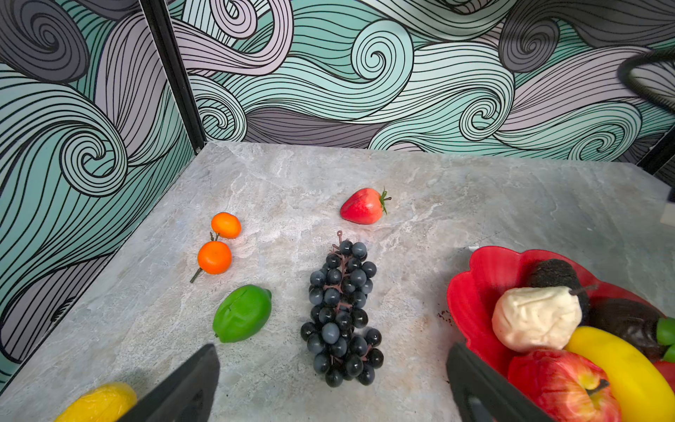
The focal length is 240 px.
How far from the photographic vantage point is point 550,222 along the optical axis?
1.431ft

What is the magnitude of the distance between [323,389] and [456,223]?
33.4 centimetres

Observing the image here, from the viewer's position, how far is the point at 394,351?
275 mm

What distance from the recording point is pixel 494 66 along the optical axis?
515mm

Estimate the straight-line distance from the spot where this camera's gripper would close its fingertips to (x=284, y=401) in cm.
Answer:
19.9

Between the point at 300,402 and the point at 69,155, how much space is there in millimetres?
438

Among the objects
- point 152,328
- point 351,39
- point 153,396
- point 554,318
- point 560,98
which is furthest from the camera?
point 560,98

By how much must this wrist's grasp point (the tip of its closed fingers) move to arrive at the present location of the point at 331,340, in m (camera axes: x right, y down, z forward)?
(-0.002, 0.064, 0.135)

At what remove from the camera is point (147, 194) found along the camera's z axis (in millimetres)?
480

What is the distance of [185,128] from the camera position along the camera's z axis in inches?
23.25

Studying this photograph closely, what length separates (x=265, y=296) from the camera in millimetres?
281

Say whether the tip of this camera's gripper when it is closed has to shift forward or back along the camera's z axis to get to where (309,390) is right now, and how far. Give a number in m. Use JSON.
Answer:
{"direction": "forward", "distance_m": 0.152}

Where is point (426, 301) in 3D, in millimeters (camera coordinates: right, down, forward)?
(127, 109, 319)

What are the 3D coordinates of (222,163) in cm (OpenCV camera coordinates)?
(-25.4, -11.1, 54.1)

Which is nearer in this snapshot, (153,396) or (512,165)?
(153,396)

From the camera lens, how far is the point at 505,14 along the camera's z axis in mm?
460

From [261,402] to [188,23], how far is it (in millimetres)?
631

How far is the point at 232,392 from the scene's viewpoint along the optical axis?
0.244 metres

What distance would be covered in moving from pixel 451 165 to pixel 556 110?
0.282 meters

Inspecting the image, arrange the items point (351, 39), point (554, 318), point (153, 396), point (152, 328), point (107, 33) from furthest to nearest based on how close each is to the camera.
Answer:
1. point (351, 39)
2. point (107, 33)
3. point (152, 328)
4. point (554, 318)
5. point (153, 396)

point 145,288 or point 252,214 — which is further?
point 252,214

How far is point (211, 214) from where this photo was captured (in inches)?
16.72

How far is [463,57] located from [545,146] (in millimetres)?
336

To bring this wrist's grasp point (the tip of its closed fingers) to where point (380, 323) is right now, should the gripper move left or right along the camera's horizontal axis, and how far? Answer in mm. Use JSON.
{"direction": "right", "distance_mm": 59}

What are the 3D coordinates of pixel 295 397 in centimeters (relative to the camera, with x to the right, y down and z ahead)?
(-3.9, 17.6, 24.3)

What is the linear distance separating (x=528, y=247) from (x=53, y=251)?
710 millimetres
